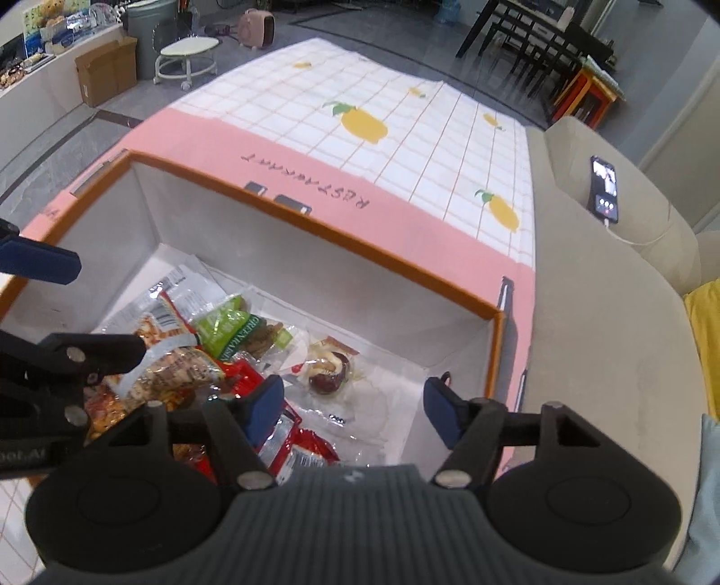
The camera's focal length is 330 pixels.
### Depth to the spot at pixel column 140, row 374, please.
168 mm.

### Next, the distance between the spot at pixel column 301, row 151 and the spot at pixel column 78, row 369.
385 mm.

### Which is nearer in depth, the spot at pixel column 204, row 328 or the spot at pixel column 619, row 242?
The spot at pixel column 204, row 328.

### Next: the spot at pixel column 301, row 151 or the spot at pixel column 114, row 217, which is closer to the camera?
The spot at pixel column 114, row 217.

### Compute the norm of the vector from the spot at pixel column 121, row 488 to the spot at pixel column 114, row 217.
242 mm.

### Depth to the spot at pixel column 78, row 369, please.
74 mm.

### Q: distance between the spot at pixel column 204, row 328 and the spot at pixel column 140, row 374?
61 mm.

